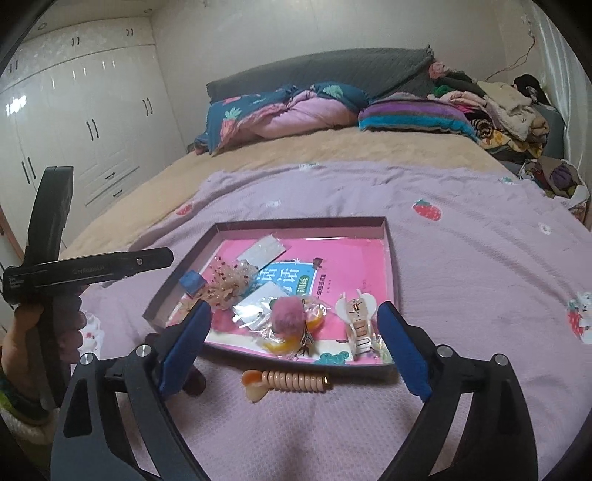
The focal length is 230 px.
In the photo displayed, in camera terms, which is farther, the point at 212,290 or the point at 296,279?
the point at 296,279

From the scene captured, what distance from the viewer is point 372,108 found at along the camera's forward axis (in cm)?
96.8

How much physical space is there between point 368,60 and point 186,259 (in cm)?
201.2

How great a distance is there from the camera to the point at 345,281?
282 mm

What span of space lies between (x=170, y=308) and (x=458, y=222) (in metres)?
0.484

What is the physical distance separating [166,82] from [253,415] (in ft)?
10.610

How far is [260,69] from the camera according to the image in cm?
167.0

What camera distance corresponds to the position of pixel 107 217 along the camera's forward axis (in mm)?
870

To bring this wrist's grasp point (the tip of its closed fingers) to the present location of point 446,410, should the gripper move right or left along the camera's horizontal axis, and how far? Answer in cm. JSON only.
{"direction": "right", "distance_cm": 4.3}

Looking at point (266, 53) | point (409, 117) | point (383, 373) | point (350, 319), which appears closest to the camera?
point (383, 373)

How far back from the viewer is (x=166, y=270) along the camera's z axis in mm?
373

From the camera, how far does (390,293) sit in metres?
0.240

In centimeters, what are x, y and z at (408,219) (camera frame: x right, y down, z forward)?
(19.5, -4.1, 35.3)

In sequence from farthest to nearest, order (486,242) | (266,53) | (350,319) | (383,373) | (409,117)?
(266,53)
(409,117)
(486,242)
(350,319)
(383,373)

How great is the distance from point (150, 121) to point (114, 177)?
80.9 centimetres

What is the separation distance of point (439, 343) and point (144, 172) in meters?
2.746

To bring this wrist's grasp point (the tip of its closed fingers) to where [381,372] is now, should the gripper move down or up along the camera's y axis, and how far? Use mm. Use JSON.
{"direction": "down", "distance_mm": 75}

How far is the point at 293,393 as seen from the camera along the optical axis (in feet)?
0.587

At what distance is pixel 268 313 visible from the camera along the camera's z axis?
0.832 ft

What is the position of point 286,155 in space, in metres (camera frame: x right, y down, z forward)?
(-0.031, -0.347, 0.851)

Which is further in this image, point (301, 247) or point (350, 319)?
point (301, 247)

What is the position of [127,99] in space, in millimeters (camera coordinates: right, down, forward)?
(-1808, -1559, 1587)

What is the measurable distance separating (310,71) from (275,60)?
443 millimetres

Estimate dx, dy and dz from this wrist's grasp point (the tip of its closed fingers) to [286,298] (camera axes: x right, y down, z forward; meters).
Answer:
(-0.008, 0.016, 0.084)

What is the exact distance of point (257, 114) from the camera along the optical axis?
43.25 inches

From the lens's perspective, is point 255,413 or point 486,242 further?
point 486,242

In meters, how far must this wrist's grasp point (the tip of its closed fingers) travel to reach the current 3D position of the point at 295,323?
0.081
